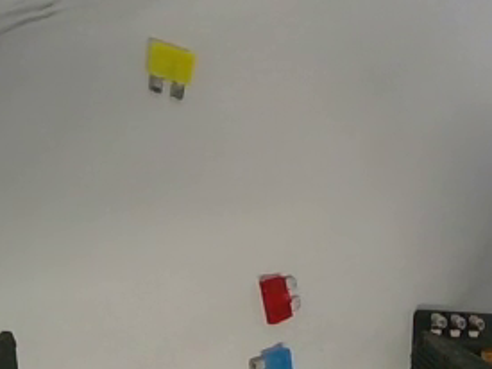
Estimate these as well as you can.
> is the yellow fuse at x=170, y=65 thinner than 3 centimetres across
yes
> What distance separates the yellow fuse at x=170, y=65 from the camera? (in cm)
approximately 27.5 centimetres
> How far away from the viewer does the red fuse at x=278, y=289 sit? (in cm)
approximately 29.8 centimetres
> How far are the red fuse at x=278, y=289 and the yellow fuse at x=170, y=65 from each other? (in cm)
approximately 10.2 centimetres
